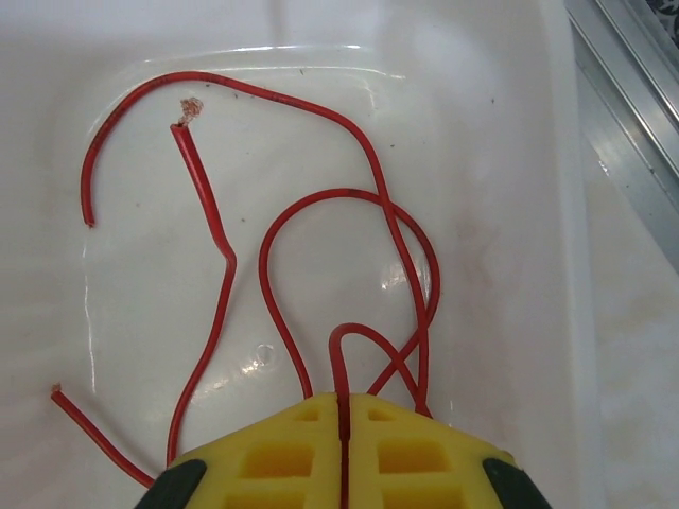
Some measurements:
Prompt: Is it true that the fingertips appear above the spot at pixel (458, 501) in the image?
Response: yes

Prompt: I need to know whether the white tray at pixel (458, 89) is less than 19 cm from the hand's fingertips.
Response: yes

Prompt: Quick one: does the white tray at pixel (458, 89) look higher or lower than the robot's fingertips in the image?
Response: higher

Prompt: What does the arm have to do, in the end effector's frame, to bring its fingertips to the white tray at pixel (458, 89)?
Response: right: 3.7 cm, up: 6.4 cm, forward: 7.0 cm

